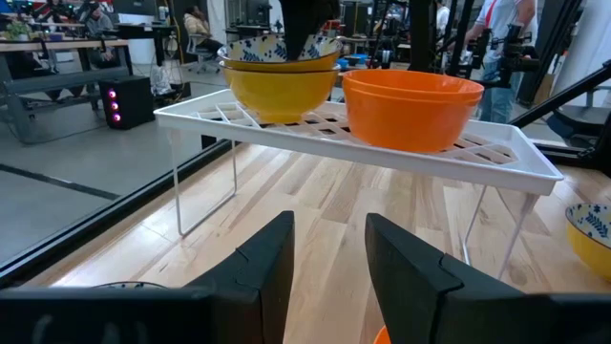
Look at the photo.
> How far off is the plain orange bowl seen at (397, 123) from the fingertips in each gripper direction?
6.0 centimeters right; 1.0 centimeters up; 14.6 centimeters forward
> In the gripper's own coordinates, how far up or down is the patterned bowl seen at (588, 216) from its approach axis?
12.4 centimeters down
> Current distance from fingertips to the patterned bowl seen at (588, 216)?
43.7 centimeters
